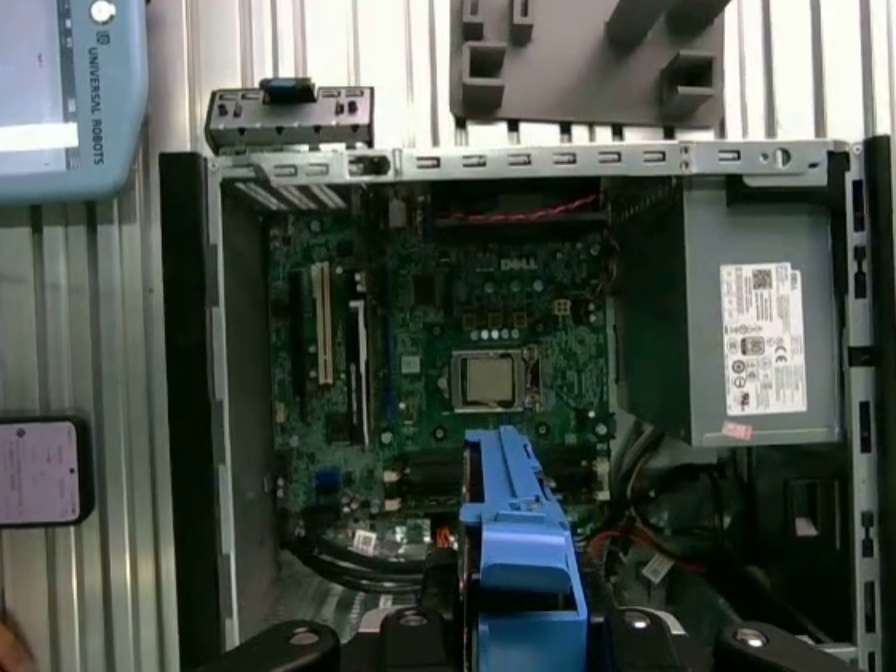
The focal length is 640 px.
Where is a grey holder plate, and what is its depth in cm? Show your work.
Location: (580, 28)
Edge pixels: (452, 29), (722, 29)
Span in the image = 722 − 452 = 270 px
Actual span ≈ 20.6 cm
Depth = focal length × actual span ÷ span in the image = 640 × 20.6 ÷ 270 = 48.8 cm
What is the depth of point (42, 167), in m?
0.430
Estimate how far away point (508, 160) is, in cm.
30.4
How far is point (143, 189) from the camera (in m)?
0.467
